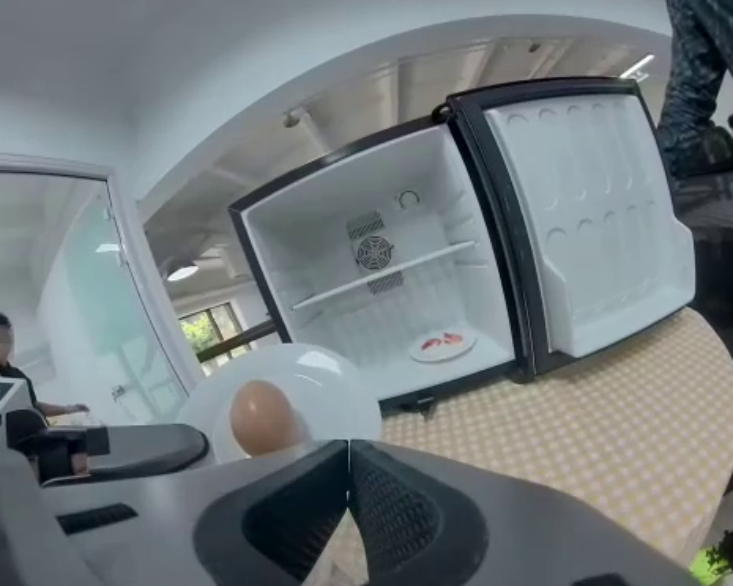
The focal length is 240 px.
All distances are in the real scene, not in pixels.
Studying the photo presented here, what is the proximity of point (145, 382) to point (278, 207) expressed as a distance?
1376 millimetres

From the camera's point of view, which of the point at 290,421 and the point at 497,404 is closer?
the point at 290,421

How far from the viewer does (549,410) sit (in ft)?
0.963

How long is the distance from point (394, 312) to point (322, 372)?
450 millimetres

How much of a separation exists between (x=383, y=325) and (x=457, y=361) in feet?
0.732

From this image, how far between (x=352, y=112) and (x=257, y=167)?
172.6 centimetres

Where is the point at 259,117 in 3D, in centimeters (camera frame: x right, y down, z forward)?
(-61.7, -107.9, 121.6)

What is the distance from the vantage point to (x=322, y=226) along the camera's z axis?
590 mm

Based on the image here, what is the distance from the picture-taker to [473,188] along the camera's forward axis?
35.6cm

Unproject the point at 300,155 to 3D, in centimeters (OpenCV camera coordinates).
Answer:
(-106.8, -234.0, 371.1)

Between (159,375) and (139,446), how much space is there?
1.523 metres

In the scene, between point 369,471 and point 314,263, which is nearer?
point 369,471

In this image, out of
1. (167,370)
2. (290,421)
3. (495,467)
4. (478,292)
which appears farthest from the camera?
(167,370)

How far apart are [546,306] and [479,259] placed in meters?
0.136

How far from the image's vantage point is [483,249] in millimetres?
381

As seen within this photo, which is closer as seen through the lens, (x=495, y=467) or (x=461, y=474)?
(x=461, y=474)

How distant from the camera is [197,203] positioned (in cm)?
333.9

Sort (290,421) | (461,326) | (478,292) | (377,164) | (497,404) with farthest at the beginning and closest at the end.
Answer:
(461,326)
(478,292)
(377,164)
(497,404)
(290,421)

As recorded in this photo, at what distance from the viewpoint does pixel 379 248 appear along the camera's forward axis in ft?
1.894

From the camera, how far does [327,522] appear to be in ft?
0.234

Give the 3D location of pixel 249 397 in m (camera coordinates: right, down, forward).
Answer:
(-0.071, 0.062, 0.125)

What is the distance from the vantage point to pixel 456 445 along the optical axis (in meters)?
0.312

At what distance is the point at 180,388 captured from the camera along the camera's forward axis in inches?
45.81
